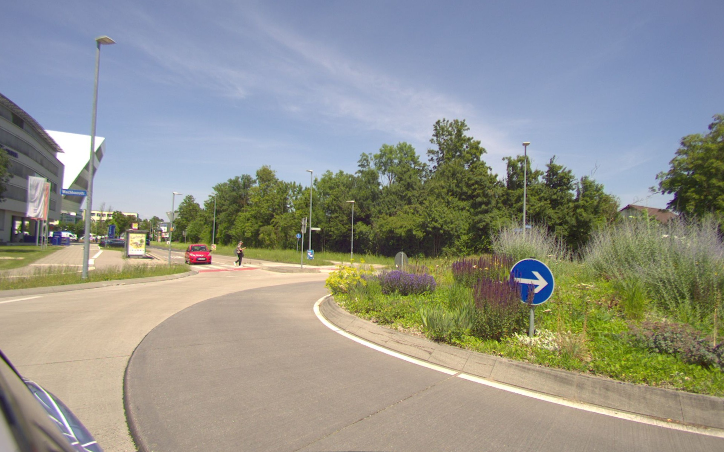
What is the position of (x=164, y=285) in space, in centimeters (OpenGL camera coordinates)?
(-788, -242, -1544)

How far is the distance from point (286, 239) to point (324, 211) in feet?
32.3

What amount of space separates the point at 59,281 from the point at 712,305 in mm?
16848

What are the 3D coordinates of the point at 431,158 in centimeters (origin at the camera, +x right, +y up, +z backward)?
(1086, 923, -5394)

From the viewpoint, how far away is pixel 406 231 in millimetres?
39456

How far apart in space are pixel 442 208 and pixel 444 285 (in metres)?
28.0

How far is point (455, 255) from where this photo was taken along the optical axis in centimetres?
3622

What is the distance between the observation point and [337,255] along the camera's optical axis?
50151 mm

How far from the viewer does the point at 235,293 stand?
12063 millimetres

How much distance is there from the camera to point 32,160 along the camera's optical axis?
56710mm

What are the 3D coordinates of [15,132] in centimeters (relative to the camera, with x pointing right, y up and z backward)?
(-4600, 1212, -5078)

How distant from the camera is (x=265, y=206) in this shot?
227ft

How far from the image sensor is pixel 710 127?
3493 centimetres

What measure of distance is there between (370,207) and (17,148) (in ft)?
162

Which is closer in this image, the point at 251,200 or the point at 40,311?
the point at 40,311

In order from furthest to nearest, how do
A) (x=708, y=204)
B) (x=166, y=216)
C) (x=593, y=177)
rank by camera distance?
1. (x=708, y=204)
2. (x=593, y=177)
3. (x=166, y=216)

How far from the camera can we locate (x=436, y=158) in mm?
53477

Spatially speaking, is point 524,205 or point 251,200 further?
point 251,200

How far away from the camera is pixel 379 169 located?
2286 inches

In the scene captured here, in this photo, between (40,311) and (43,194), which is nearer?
(40,311)

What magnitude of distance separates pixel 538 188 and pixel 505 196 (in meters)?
3.00

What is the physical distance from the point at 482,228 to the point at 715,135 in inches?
912

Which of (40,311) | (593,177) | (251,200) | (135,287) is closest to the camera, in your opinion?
(40,311)
